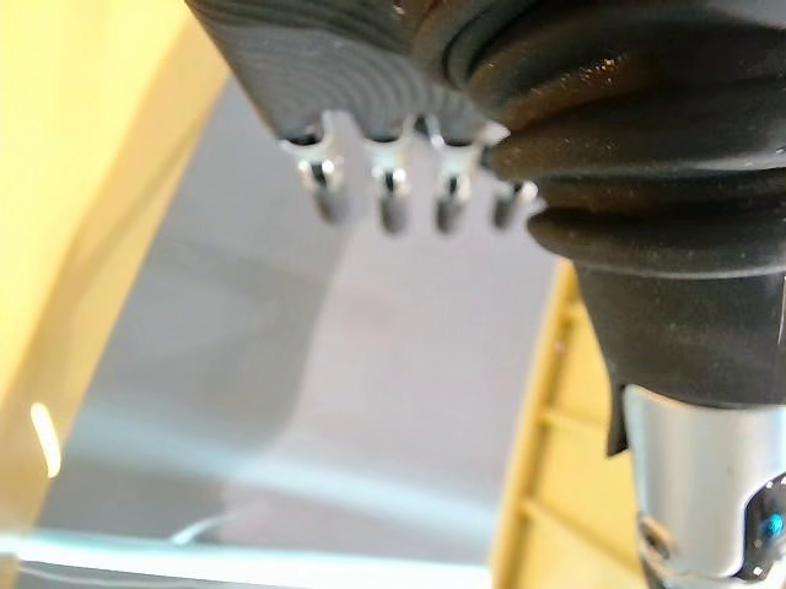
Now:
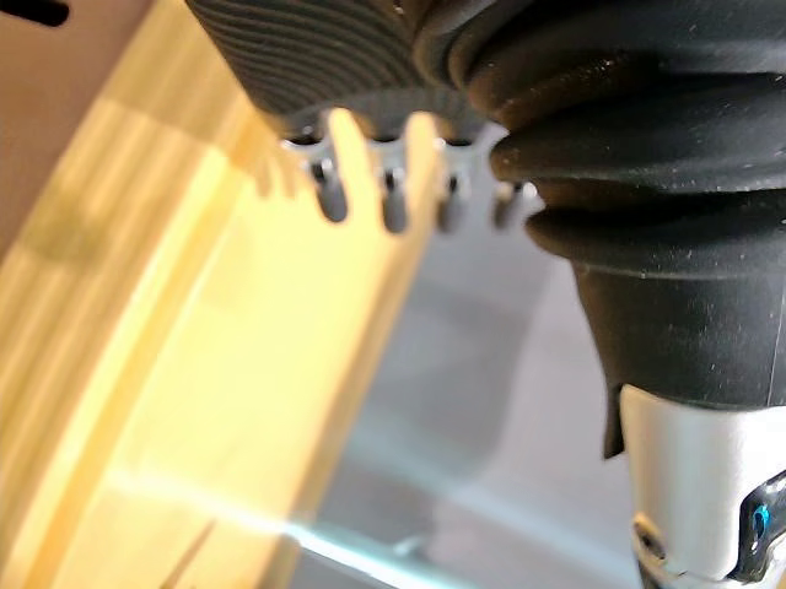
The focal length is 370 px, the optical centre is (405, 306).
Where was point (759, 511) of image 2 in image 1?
moved
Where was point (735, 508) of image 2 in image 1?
moved
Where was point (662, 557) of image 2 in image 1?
on the gripper
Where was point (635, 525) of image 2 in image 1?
on the gripper
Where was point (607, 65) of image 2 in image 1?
on the gripper
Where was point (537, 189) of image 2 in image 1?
on the gripper
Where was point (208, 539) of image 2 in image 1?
out of view
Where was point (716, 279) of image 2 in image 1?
on the gripper
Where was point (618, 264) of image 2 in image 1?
on the gripper
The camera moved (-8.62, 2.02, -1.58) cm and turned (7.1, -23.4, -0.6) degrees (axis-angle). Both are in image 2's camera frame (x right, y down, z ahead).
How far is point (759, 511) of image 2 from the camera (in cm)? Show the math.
Match in image 1: it moved, so can't triangulate
Estimated depth ≈ 8.3 cm
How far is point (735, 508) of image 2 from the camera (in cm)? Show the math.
Match in image 1: it moved, so can't triangulate
Estimated depth ≈ 8.4 cm
